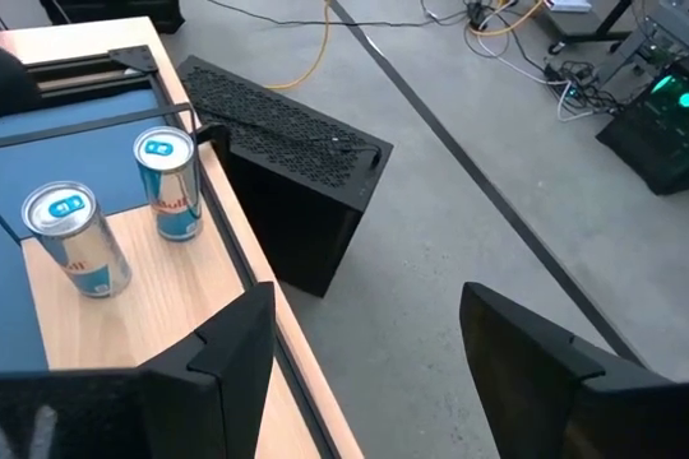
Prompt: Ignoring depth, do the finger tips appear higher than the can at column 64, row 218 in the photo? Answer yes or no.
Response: No.

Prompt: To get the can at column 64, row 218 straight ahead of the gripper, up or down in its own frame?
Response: Down.

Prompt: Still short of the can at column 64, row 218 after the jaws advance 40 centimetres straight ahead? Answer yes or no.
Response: No.

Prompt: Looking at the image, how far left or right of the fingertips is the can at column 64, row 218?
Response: 22.7 centimetres left.

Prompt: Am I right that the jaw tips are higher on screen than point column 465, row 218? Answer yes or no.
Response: No.

